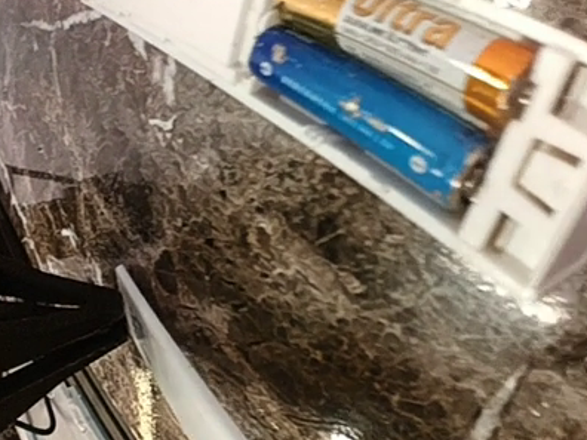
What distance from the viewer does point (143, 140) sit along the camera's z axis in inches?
6.62

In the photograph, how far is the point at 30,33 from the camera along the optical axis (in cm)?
27.5

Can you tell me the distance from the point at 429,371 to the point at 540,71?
0.211 ft

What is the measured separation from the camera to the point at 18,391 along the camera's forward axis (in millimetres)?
167

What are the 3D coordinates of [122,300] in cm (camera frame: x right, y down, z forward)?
(-6.9, 3.1, 19.5)

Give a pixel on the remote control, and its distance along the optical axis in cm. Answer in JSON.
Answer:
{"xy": [319, 61], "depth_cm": 7.1}

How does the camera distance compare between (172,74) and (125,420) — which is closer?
(172,74)

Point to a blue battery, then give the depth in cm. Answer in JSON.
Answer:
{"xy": [363, 108], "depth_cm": 6.5}

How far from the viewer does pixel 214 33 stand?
0.087 meters

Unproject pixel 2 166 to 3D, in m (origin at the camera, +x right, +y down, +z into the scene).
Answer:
(-0.267, -0.054, 0.414)

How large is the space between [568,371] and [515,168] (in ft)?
0.134

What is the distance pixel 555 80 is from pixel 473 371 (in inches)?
2.27

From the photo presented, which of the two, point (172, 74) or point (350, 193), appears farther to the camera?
point (172, 74)

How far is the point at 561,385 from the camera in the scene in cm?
7.1

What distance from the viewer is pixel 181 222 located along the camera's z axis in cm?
15.6

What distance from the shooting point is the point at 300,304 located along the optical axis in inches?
4.66

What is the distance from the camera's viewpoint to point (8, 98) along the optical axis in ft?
1.155

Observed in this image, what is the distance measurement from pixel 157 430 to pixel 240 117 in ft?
0.531

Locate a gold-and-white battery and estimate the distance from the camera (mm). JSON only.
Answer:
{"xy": [415, 39], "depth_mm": 57}

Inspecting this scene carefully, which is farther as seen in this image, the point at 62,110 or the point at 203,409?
the point at 62,110
